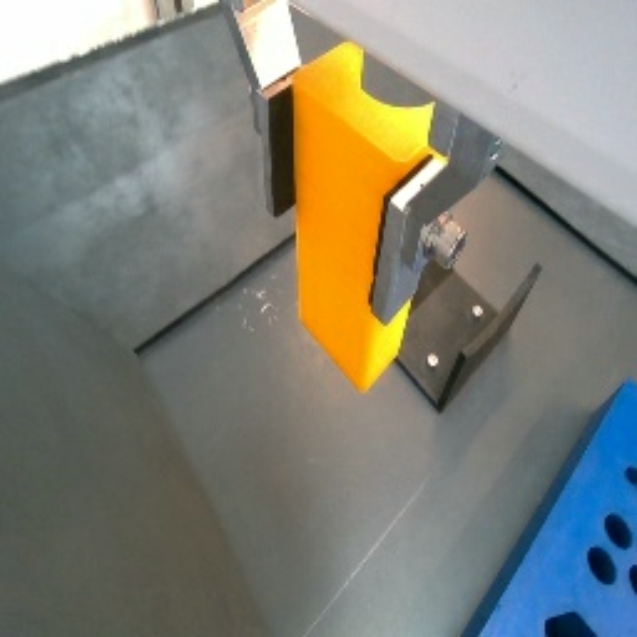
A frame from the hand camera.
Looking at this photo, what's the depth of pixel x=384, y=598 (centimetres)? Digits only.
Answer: 29.9
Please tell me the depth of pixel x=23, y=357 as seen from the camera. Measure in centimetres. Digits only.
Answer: 28.7
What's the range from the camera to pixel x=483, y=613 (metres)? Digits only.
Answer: 0.268
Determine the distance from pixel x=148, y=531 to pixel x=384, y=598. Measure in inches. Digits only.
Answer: 7.1
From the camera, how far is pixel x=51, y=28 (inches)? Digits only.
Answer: 17.1
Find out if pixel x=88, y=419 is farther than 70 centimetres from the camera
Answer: no
